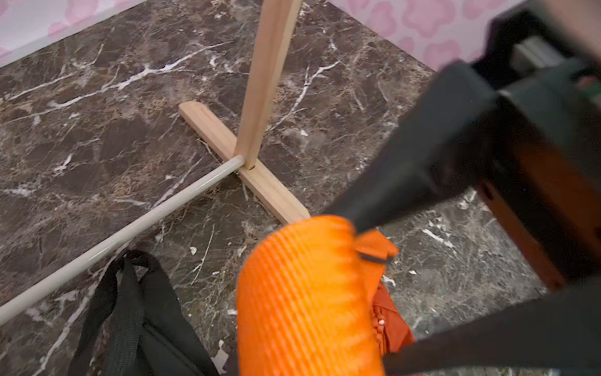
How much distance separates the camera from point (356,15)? around 734 millimeters
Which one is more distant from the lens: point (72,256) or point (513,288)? point (513,288)
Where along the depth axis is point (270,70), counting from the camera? around 304 millimeters
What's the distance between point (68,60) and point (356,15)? around 555 millimeters
